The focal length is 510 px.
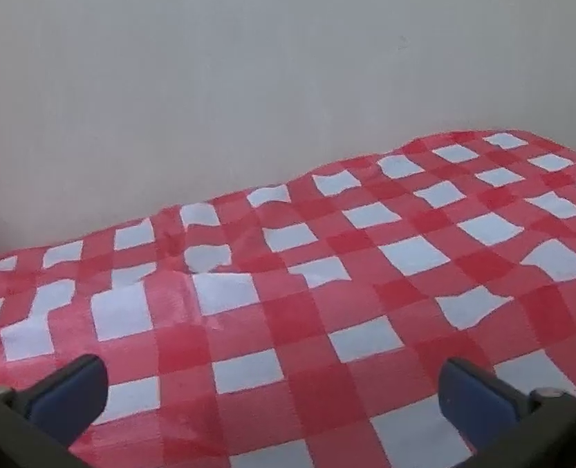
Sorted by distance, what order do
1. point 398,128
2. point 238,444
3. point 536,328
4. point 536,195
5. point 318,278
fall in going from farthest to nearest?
point 398,128
point 536,195
point 318,278
point 536,328
point 238,444

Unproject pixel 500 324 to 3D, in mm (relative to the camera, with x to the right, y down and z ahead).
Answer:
(97, 41, 219)

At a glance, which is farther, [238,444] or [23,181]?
[23,181]

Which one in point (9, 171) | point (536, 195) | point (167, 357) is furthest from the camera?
point (9, 171)

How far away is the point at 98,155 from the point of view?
387 mm

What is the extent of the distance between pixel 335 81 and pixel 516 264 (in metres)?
0.228

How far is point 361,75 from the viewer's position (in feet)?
1.374

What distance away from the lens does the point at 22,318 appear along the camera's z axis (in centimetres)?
29.1

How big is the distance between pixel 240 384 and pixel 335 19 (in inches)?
11.95

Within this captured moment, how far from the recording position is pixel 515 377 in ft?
0.631

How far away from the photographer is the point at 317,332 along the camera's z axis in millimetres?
241

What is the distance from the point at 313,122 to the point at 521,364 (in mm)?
281

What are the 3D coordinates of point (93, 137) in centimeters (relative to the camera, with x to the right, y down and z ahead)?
(-15.2, -7.6, 38.2)

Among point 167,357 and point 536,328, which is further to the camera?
point 167,357

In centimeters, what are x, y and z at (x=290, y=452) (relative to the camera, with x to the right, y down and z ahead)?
(0.1, 8.2, 18.1)

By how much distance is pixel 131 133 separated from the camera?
388 millimetres

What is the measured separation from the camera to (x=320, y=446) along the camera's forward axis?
0.596ft

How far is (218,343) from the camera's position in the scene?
244mm

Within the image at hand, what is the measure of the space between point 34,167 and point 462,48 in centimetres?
38.5

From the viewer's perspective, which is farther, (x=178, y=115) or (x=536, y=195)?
(x=178, y=115)

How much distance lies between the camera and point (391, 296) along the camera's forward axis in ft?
0.847

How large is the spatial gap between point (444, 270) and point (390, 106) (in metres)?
0.210

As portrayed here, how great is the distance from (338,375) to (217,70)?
0.875 ft
